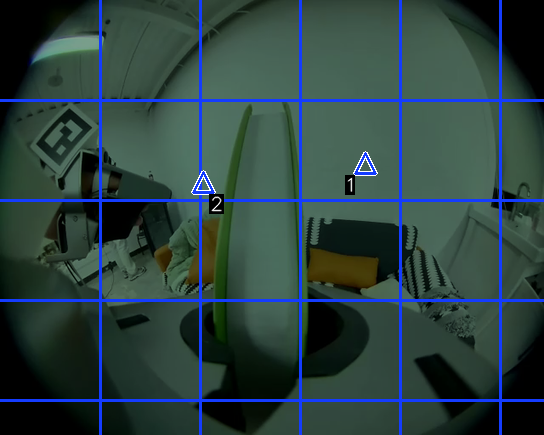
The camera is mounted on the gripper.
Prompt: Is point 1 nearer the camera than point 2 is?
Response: yes

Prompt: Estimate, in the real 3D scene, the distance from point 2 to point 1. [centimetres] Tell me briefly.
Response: Estimated: 131 cm.

